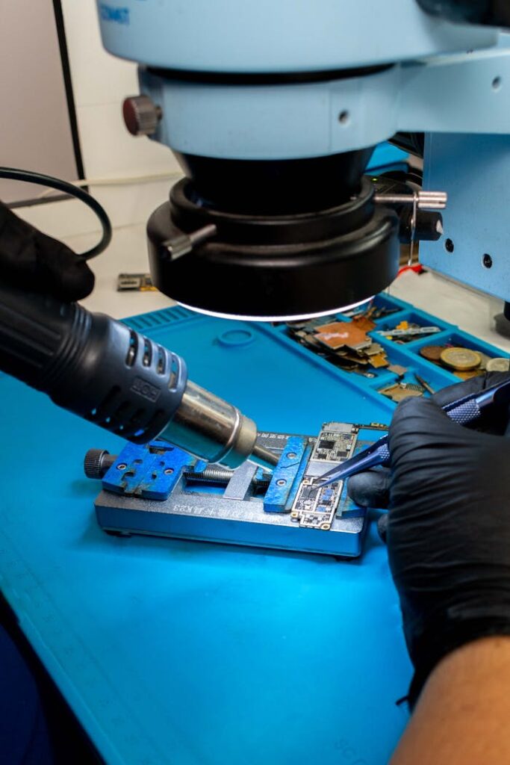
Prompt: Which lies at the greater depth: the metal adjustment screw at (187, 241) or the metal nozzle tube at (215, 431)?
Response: I'd go with the metal nozzle tube.

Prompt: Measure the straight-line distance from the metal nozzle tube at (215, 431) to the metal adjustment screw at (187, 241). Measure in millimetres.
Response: Estimated: 106 mm.

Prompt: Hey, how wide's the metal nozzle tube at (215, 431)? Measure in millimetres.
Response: About 27 mm.

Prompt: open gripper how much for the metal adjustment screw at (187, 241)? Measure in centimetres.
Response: Around 0.8 cm across.

